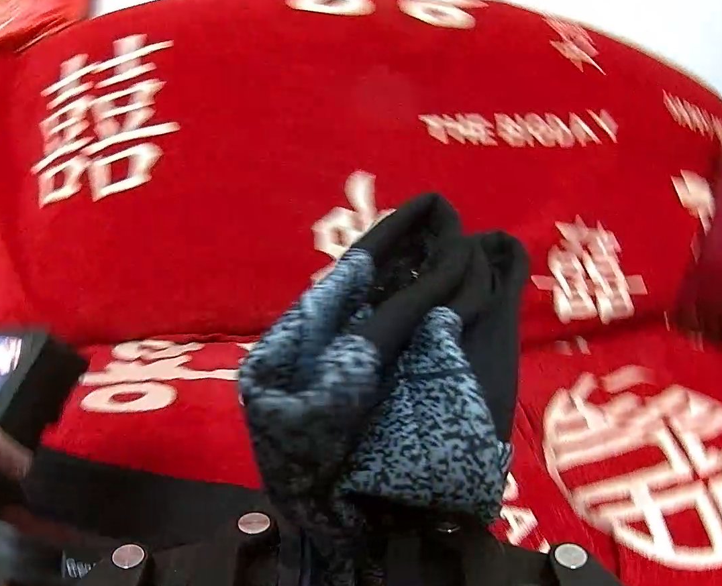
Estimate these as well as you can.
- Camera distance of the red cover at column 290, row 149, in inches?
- Maybe 20 in.
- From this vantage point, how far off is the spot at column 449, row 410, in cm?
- 8 cm.
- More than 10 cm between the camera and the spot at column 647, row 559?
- Yes
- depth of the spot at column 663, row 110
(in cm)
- Roughly 60 cm from the viewpoint.
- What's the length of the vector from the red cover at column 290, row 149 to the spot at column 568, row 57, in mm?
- It's about 504 mm.
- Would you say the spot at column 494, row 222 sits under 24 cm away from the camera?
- No
